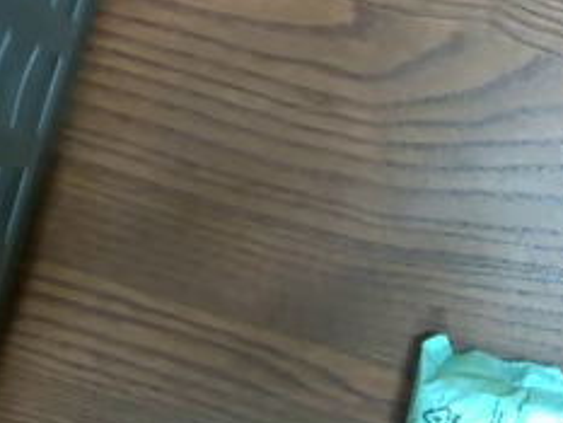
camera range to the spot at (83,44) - 290 millimetres
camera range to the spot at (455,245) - 277 millimetres
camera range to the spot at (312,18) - 282 millimetres
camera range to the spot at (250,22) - 285 millimetres
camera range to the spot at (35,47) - 249 millimetres
